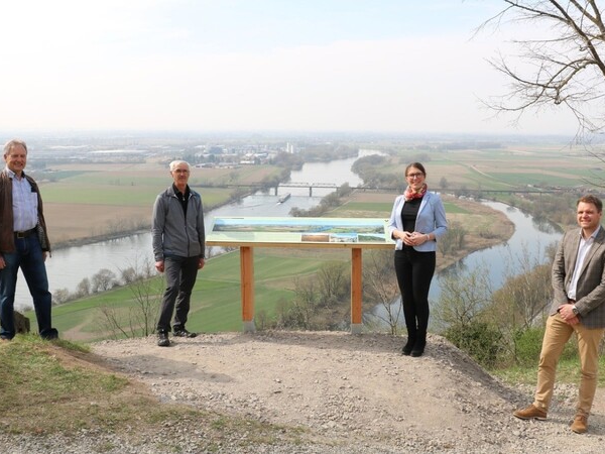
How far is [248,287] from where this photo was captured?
7.32 meters

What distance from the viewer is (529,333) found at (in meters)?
13.7

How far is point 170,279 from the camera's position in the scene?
6631 millimetres

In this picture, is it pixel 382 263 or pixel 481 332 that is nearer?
pixel 481 332

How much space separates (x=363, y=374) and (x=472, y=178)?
54878 mm

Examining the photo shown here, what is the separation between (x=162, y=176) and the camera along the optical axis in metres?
57.7

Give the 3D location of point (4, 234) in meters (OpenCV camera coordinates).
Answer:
(-2.99, 0.08, 5.71)

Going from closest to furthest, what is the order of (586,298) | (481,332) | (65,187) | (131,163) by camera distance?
(586,298) < (481,332) < (65,187) < (131,163)

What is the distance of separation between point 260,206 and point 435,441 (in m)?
37.8

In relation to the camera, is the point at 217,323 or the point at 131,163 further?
the point at 131,163

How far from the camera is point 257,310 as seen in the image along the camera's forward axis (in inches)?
881

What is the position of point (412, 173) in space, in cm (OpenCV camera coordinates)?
(115, -56, 578)

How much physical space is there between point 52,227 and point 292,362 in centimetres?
3570

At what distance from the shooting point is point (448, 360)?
635 cm

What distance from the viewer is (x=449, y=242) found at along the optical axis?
106ft

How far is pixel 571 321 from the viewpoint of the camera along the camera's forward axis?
4.66 m

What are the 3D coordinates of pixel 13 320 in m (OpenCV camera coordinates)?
(-3.11, 1.01, 6.12)

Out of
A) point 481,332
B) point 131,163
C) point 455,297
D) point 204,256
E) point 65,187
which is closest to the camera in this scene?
point 204,256

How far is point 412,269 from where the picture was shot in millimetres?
6011

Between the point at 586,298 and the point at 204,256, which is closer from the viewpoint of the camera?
the point at 586,298

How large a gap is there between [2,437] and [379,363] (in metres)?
3.59

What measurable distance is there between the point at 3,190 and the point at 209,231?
2362 mm

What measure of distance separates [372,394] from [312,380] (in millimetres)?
654
